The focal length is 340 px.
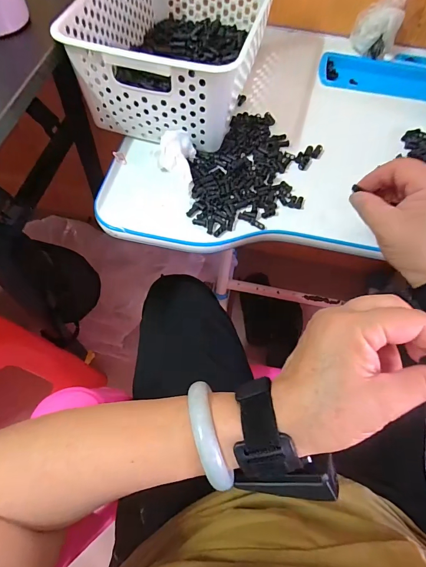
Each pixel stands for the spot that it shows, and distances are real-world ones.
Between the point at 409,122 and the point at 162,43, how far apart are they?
38.4 centimetres

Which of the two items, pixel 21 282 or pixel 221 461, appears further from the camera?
pixel 21 282

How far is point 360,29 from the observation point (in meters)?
0.579

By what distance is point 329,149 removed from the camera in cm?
47.2

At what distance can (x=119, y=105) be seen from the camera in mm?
424

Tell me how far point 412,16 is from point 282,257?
58.1 cm

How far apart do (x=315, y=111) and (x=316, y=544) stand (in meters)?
0.530

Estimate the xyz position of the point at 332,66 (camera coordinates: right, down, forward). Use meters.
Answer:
(0.194, -0.355, 0.589)

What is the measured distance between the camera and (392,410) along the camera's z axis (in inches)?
7.09

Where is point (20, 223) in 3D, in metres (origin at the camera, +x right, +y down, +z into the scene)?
(-0.324, -0.100, 0.565)

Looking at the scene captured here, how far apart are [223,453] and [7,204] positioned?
52.8 centimetres

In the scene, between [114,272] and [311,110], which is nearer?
[311,110]

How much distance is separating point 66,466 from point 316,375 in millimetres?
164

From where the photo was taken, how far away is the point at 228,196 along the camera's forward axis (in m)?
0.413

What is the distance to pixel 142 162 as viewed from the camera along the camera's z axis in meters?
0.442

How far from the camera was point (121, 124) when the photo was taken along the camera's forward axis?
0.445m

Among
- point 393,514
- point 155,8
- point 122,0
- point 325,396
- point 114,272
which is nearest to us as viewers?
point 325,396

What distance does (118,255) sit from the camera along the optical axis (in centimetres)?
83.4

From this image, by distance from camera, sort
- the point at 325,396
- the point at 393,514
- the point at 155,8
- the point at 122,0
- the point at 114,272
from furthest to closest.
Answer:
1. the point at 114,272
2. the point at 155,8
3. the point at 122,0
4. the point at 393,514
5. the point at 325,396

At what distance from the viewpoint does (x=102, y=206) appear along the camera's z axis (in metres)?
0.401

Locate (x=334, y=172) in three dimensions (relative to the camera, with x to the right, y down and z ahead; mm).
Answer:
(157, -142, 454)

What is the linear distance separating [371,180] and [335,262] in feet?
2.116
